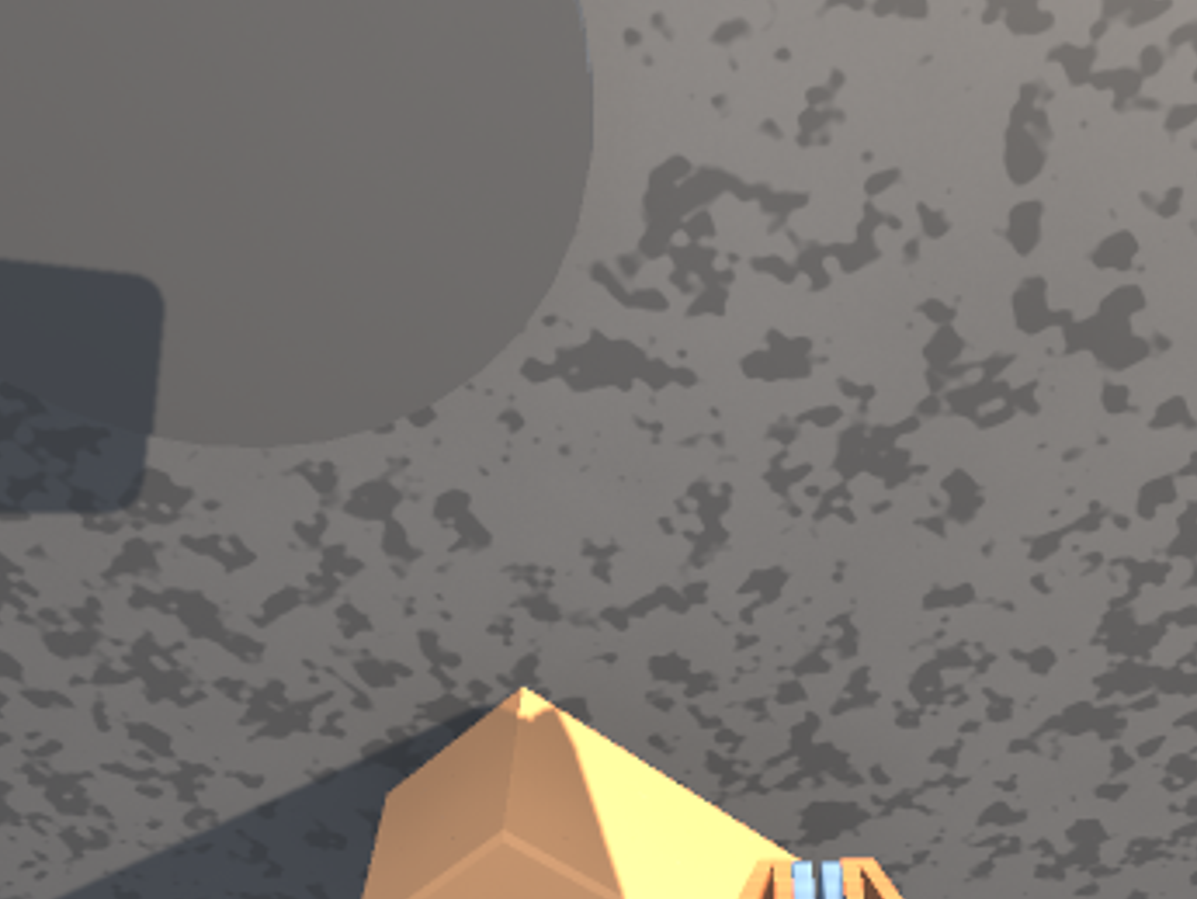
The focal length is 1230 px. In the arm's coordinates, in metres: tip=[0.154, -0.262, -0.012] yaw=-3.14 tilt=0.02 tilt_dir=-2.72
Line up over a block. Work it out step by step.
Block: pixel (560, 883)
Where the gripper would land: (769, 464)
Offset right in the picture ≈ -0.031 m
Offset up in the picture ≈ -0.054 m
Picture right, in the arm's axes = (cos(yaw), sin(yaw)) = (cos(-3.14), sin(-3.14)) = (-1.000, -0.002)
Picture up, in the arm's axes = (-sin(yaw), cos(yaw)) = (0.002, -1.000)
Move = offset right × picture right + offset up × picture up = -0.031 × (-1.000, -0.002) + (-0.054) × (0.002, -1.000) = (0.031, 0.054) m
New position = tip + move = (0.154, -0.262) + (0.031, 0.054) = (0.185, -0.208) m
Length of the move = √(0.031² + 0.054²) = 0.062 m
Lined up before moving (within 0.02 m)? 0.062 ≥ 0.02, so no
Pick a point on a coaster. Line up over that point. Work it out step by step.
Coaster: pixel (192, 88)
Where the gripper would land: (769, 464)
Offset right in the picture ≈ -0.067 m
Offset up in the picture ≈ 0.056 m
Picture right, in the arm's axes = (cos(yaw), sin(yaw)) = (cos(-3.14), sin(-3.14)) = (-1.000, -0.002)
Picture up, in the arm's axes = (-sin(yaw), cos(yaw)) = (0.002, -1.000)
Move = offset right × picture right + offset up × picture up = -0.067 × (-1.000, -0.002) + 0.056 × (0.002, -1.000) = (0.067, -0.056) m
New position = tip + move = (0.154, -0.262) + (0.067, -0.056) = (0.221, -0.318) m
Length of the move = √(0.067² + (-0.056)²) = 0.087 m
Lined up before moving (within 0.02 m)? 0.087 ≥ 0.02, so no
